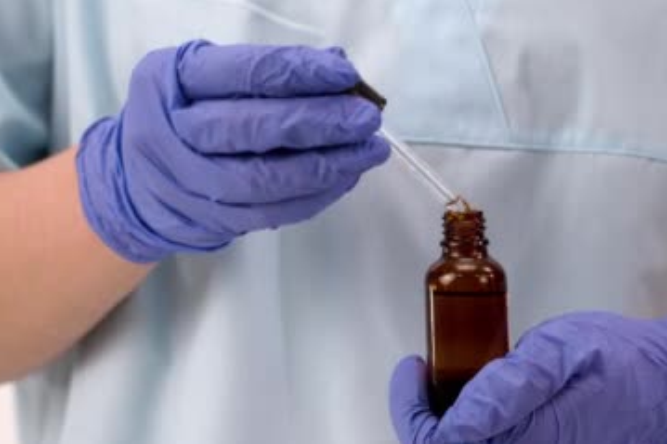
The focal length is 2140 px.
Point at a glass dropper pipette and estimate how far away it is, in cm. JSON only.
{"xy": [411, 153], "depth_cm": 96.4}
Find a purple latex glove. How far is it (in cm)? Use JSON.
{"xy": [225, 145], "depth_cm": 90.3}
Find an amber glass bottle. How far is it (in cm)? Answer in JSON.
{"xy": [463, 307], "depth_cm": 90.9}
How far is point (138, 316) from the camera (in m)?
0.984
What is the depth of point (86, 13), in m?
0.993
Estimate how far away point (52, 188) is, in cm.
95.5
